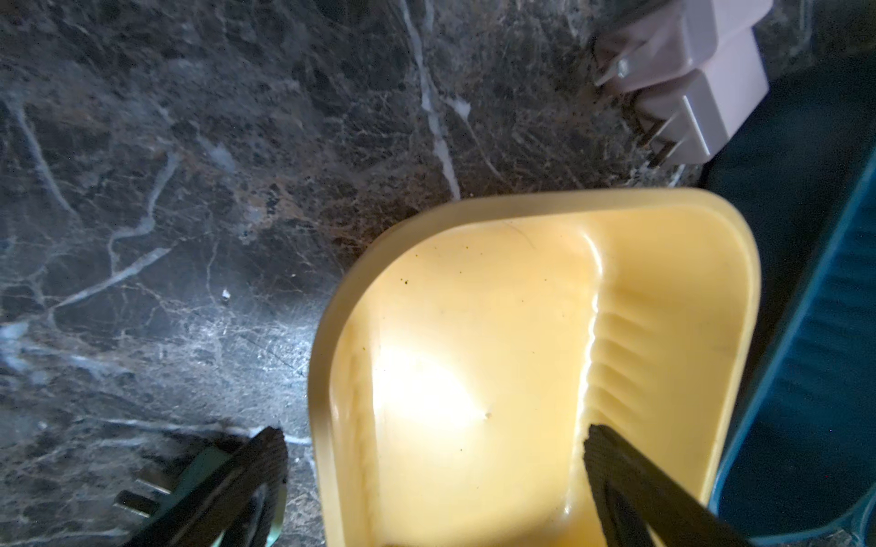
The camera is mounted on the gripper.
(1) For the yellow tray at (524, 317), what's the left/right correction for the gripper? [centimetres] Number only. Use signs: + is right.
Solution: +5.1
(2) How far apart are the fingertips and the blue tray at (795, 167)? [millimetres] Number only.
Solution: 188
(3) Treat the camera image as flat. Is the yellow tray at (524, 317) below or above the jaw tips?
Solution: above
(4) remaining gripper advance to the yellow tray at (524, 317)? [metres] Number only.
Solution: 0.075
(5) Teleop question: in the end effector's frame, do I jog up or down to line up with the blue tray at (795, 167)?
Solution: up
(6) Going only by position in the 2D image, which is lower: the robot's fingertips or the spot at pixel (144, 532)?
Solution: the spot at pixel (144, 532)
